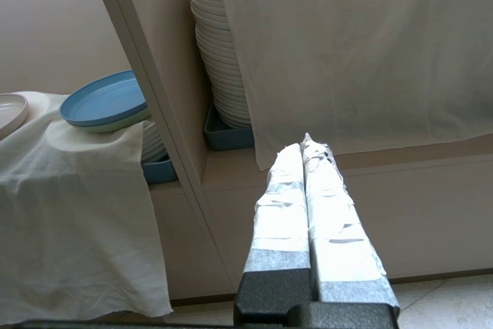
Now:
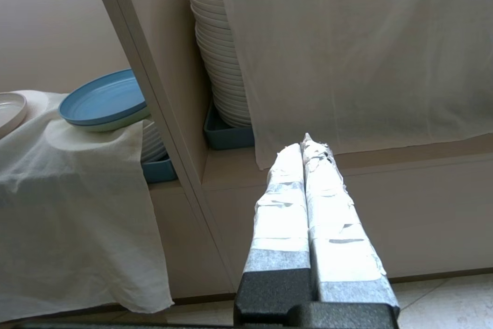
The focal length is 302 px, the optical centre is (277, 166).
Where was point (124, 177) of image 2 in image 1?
[124, 178]
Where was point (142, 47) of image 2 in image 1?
[142, 49]
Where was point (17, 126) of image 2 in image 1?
[17, 127]
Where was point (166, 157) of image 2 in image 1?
[166, 157]
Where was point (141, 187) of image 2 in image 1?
[142, 188]
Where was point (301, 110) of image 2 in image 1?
[301, 111]
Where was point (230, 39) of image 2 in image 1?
[231, 40]
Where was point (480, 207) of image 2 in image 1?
[479, 207]
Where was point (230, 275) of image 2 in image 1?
[230, 276]
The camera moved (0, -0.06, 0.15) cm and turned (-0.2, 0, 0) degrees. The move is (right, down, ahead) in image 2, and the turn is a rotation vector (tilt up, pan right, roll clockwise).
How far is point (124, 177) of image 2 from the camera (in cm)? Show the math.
In image 1: (124, 178)
Lens distortion: small
Without the rotation = (124, 178) rotated by (0.2, 0, 0) degrees = (124, 177)
Parallax in x = 124 - 124 = 0 px, too small to triangulate
Estimated depth ~ 46.6 cm
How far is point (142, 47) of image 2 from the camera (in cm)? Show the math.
In image 1: (142, 49)
Lens distortion: small
Without the rotation = (142, 49) rotated by (0.2, 0, 0) degrees = (142, 48)
Parallax in y = 48 - 47 = 1 px, too small to triangulate
Estimated depth ~ 34.4 cm
